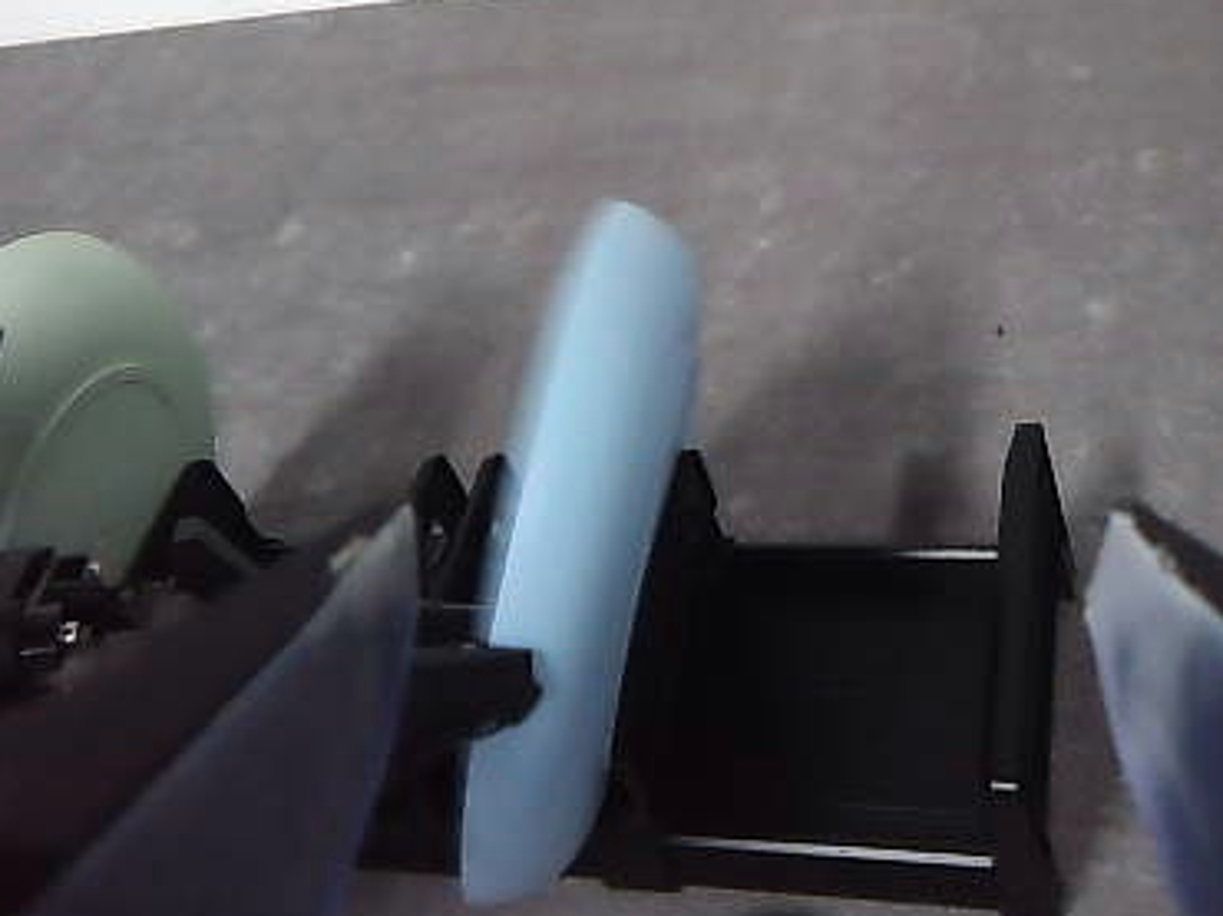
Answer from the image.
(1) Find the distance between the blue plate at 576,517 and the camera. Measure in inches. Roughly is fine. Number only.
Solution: 14
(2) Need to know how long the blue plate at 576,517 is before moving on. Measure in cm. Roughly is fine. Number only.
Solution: 18
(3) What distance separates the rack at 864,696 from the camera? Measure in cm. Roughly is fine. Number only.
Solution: 48
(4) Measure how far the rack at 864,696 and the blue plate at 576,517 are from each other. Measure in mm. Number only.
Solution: 177
